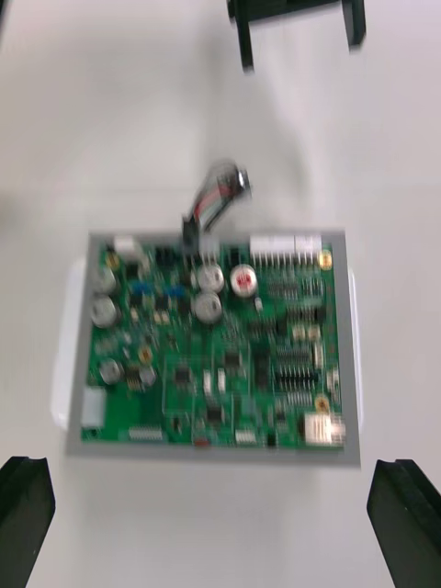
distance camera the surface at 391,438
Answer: Estimated at 33.7 cm.
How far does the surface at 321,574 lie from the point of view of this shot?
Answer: 27.4 cm.
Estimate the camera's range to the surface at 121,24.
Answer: It's about 53.1 cm away.
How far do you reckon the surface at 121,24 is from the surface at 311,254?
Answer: Just about 51.1 cm.
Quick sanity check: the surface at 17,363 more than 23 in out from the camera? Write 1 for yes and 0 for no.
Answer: 0
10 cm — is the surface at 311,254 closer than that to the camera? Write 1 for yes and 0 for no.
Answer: 0
